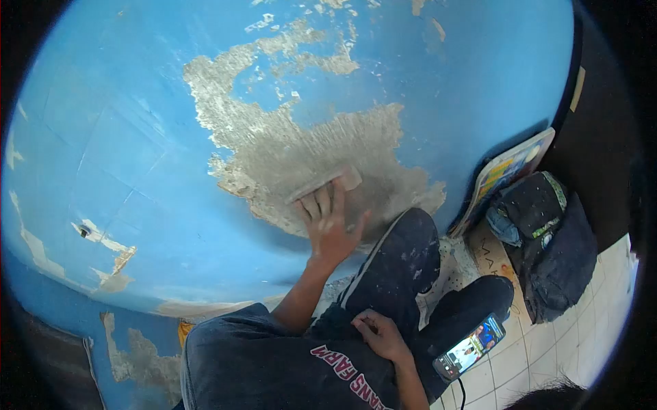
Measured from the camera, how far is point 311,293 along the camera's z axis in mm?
387

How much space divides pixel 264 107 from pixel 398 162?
9.28 inches

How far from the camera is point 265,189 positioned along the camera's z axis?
0.313 meters

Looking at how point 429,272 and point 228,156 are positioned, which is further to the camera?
point 429,272

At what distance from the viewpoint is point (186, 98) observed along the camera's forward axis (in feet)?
0.519

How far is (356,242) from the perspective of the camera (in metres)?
0.384

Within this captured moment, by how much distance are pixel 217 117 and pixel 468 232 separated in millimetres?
995

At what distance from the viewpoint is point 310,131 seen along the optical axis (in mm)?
247

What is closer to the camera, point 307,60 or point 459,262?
point 307,60

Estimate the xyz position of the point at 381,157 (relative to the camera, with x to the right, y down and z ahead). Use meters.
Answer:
(0.092, -0.078, 0.319)

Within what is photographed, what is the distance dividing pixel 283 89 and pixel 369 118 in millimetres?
118

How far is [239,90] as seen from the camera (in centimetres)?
17.5

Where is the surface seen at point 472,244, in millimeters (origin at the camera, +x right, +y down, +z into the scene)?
(647, 167, 738)

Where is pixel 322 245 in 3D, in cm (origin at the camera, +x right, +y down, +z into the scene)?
(-0.2, 7.1, 37.7)

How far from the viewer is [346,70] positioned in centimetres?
18.6

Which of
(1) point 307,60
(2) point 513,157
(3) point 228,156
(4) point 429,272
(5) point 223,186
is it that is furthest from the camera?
(4) point 429,272

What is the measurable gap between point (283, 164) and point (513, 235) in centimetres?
58.9

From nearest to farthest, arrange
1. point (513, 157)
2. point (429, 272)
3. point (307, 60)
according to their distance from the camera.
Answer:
point (307, 60) < point (513, 157) < point (429, 272)

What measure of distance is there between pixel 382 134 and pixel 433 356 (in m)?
0.434

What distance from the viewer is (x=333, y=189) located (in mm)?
338

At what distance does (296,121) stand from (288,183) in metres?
0.112

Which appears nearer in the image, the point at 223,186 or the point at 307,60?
the point at 307,60

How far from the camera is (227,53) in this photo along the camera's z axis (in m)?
0.138
